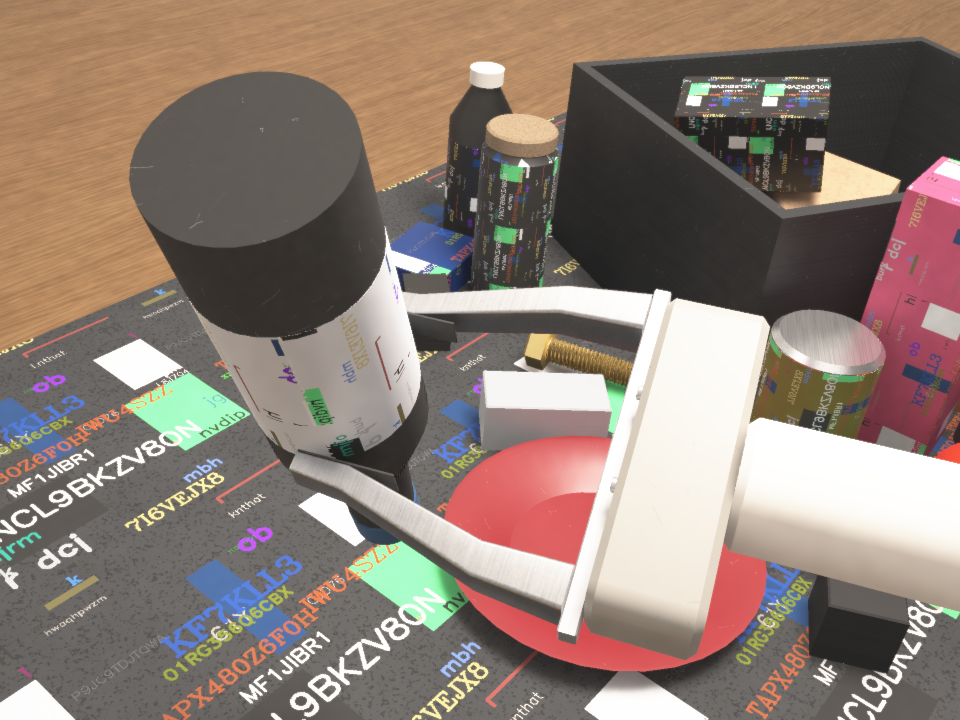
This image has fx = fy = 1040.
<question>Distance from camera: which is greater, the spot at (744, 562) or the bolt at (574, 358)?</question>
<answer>bolt at (574, 358)</answer>
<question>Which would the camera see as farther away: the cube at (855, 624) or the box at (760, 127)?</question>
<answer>box</answer>
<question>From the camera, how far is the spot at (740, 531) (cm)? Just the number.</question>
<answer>31.3</answer>
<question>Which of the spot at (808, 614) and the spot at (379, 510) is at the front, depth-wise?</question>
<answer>spot at (379, 510)</answer>
